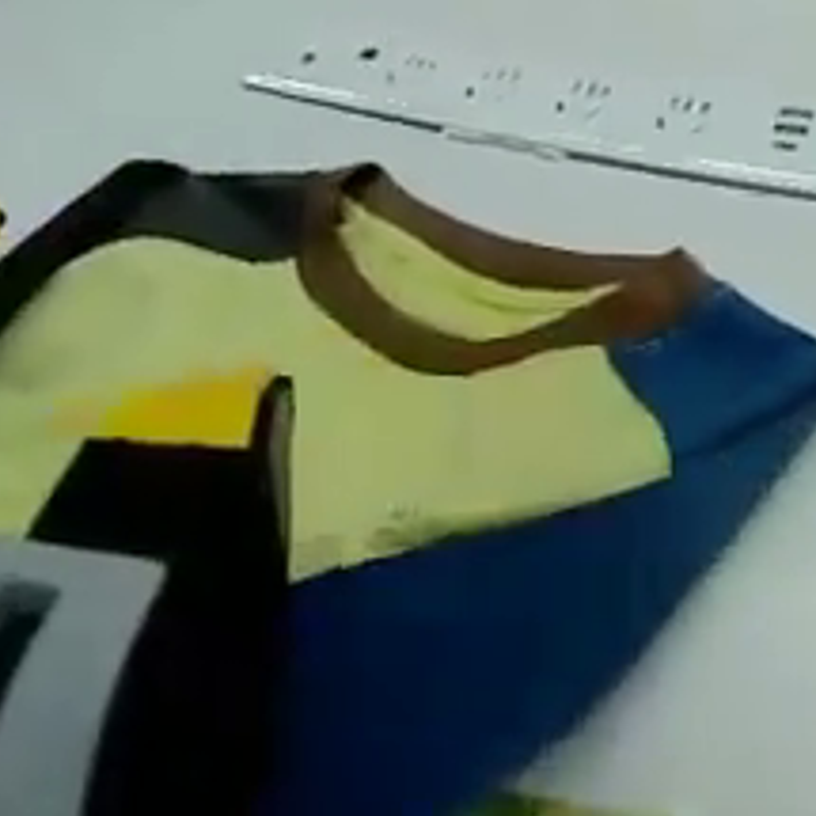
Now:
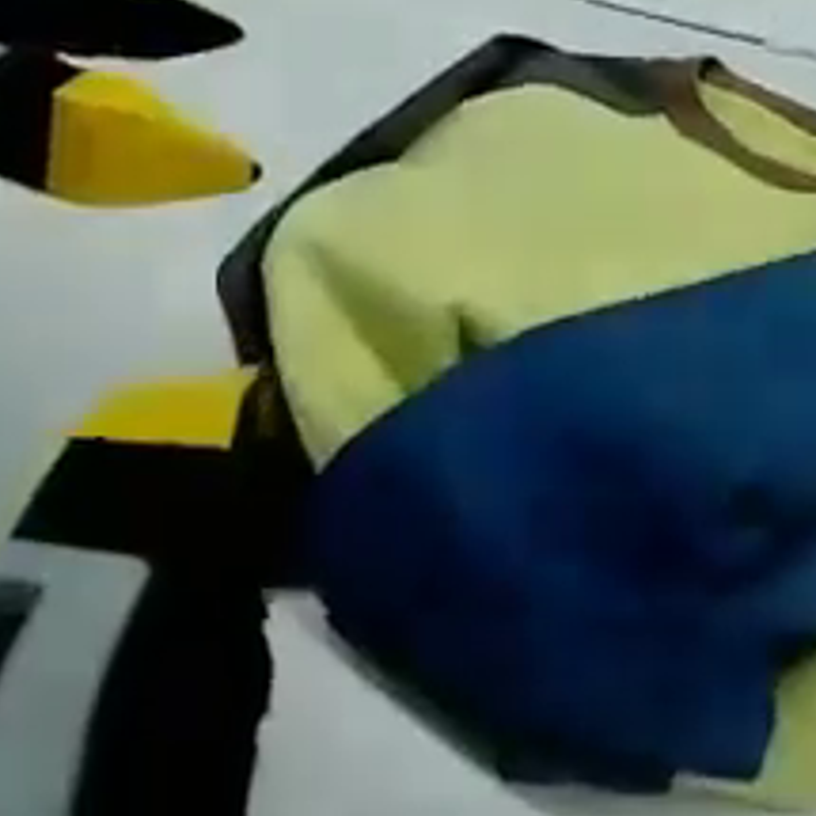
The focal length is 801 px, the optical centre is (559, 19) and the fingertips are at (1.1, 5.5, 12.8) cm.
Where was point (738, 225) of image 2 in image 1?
[362, 431]
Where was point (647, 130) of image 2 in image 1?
[268, 286]
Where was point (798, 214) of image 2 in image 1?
[435, 415]
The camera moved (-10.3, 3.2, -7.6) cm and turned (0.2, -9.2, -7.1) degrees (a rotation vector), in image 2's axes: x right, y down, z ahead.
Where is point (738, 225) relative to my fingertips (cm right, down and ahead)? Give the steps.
In image 1: (362, 431)
Lens distortion: too large to triangulate
Depth ≈ 27.4 cm
Right of the camera ≈ 6.4 cm
Down from the camera ≈ 7.4 cm
From the fingertips = (right, down, depth) - fingertips = (6.4, 7.4, 27.4) - (1.1, 5.5, 12.8) = (5.3, 1.9, 14.6) cm
Between the fingers? no
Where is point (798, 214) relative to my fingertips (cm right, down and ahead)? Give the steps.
In image 1: (435, 415)
Lens distortion: too large to triangulate
Depth ≈ 27.6 cm
Right of the camera ≈ 8.7 cm
Down from the camera ≈ 7.1 cm
From the fingertips = (right, down, depth) - fingertips = (8.7, 7.1, 27.6) - (1.1, 5.5, 12.8) = (7.6, 1.6, 14.8) cm
Between the fingers? no
